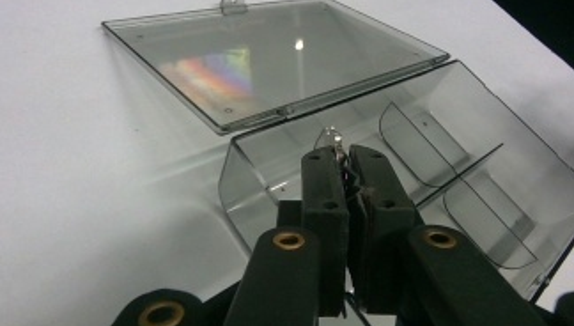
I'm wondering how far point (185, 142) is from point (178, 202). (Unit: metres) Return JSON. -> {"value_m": 0.035}
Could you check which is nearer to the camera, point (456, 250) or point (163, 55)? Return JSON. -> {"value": "point (456, 250)"}
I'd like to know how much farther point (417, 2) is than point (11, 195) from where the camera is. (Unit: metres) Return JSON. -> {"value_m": 0.235}
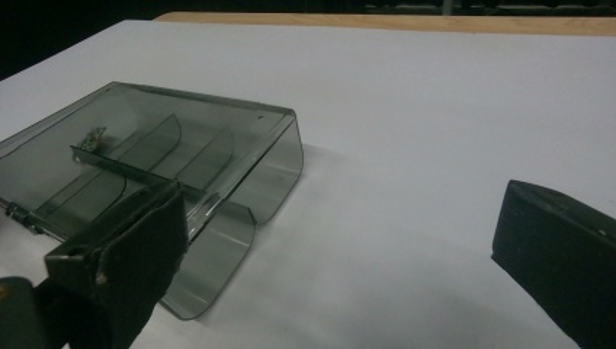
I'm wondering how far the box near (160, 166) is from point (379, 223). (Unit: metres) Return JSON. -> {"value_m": 0.176}
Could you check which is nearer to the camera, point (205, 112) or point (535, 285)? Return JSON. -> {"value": "point (535, 285)"}
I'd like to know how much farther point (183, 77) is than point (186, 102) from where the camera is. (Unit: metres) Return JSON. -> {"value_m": 0.125}
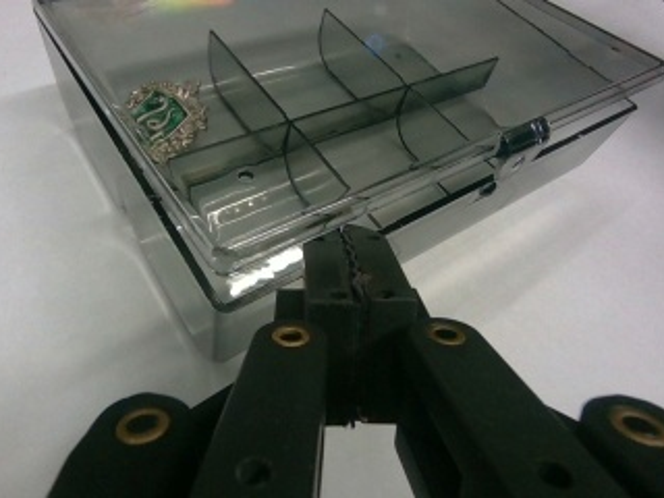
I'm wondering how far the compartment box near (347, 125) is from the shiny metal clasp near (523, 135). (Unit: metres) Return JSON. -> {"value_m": 0.070}
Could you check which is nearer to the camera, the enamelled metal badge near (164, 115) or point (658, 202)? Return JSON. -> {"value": "enamelled metal badge near (164, 115)"}
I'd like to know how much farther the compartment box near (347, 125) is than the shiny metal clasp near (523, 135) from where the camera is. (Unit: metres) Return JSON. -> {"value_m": 0.042}
